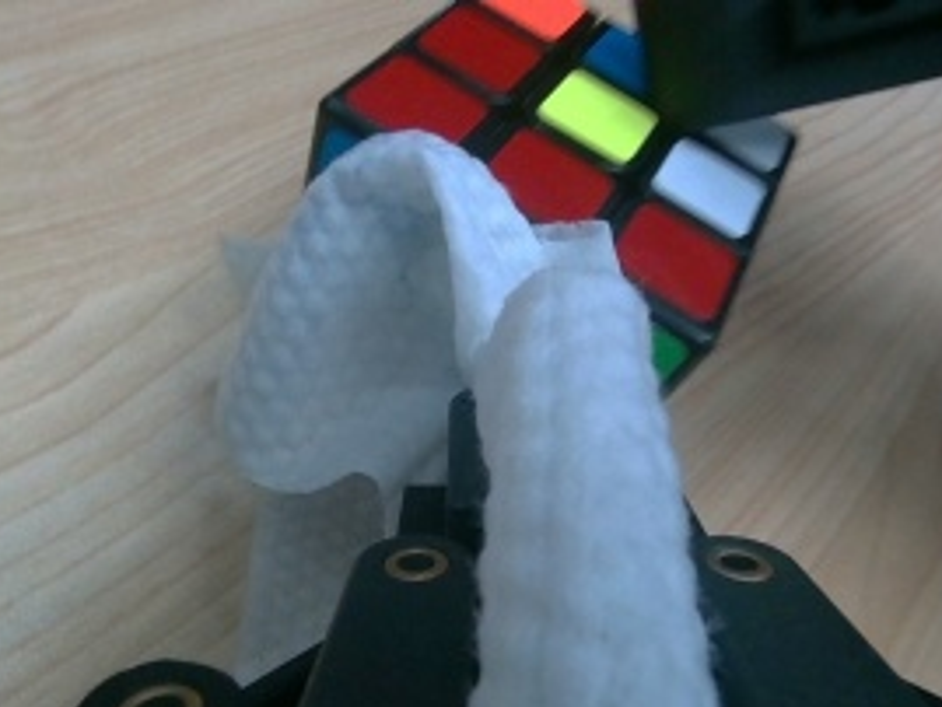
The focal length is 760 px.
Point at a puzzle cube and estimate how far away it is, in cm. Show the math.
Location: (516, 78)
Edge pixels: (387, 55), (743, 265)
Span in pixels = √((743 − 387)² + (265 − 55)²) = 413 px
Real span ≈ 5.9 cm
Depth = focal length × real span ÷ span in pixels = 760 × 5.9 ÷ 413 = 10.9 cm
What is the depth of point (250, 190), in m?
0.156
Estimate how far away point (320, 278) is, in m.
0.091
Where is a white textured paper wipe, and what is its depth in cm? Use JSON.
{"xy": [414, 264], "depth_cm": 8.8}
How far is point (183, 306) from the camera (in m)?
0.137
